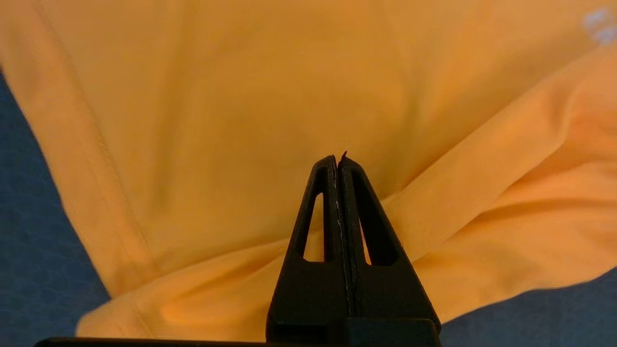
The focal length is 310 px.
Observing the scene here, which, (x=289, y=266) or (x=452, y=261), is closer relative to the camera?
(x=289, y=266)

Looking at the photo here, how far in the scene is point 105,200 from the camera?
12.5 cm

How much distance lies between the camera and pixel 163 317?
0.408 feet

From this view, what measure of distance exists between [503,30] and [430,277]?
0.113 meters

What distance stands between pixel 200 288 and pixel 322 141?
0.255ft

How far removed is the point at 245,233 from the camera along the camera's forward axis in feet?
0.428

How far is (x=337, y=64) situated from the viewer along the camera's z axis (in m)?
0.129

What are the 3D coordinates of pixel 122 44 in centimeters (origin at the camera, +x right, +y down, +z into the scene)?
(-7.0, -5.1, 11.9)

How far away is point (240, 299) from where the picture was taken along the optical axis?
126mm

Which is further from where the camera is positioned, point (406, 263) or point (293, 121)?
point (293, 121)

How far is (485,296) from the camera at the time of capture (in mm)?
133

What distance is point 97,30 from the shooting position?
4.64 inches

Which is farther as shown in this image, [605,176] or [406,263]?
[605,176]

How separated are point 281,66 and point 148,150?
0.063 meters

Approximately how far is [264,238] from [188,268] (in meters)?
0.032

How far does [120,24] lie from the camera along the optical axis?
119mm

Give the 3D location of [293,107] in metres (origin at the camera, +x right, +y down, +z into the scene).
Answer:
(-0.005, -0.029, 0.129)

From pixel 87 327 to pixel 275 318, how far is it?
10.3 centimetres

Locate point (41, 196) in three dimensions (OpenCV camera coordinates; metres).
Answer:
(-0.107, 0.007, 0.126)

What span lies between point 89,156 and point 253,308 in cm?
8.9

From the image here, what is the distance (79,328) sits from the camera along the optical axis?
12.7 cm
